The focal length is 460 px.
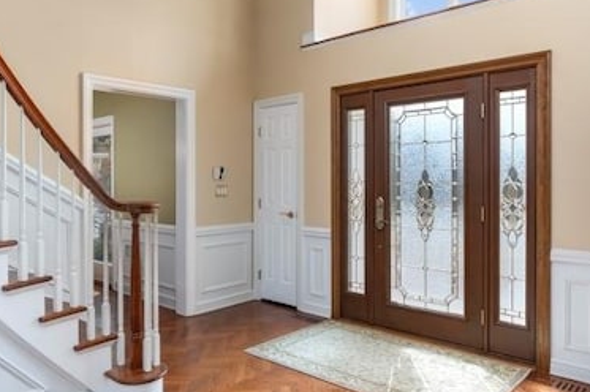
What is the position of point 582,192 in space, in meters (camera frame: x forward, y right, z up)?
(3.09, 1.85, 0.03)

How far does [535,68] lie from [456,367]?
2126mm

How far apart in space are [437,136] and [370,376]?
74.8 inches

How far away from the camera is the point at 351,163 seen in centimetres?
427

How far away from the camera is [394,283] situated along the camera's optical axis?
4.02 m

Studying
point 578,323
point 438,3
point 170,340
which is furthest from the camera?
point 438,3

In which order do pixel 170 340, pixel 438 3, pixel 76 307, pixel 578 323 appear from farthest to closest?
pixel 438 3
pixel 170 340
pixel 578 323
pixel 76 307

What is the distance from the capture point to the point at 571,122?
10.2 feet

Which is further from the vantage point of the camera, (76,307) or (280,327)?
(280,327)

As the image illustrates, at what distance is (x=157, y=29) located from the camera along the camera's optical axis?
403 centimetres

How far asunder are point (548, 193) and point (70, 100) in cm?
351

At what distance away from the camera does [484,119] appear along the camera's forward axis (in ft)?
11.4

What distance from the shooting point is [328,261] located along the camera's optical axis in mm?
4367

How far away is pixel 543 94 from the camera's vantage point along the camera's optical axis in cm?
321

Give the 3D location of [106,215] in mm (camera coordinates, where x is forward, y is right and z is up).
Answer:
(2823, -1175, -122)

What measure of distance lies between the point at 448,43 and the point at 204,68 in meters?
2.21

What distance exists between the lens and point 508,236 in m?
3.43

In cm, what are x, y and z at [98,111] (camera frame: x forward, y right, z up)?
(560, -244, 105)

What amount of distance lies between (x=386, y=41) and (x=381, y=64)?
0.18 metres

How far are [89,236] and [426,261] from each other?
2598mm

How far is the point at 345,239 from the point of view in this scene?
432 centimetres

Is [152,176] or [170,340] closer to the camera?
[170,340]

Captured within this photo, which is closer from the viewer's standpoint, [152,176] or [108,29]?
[108,29]
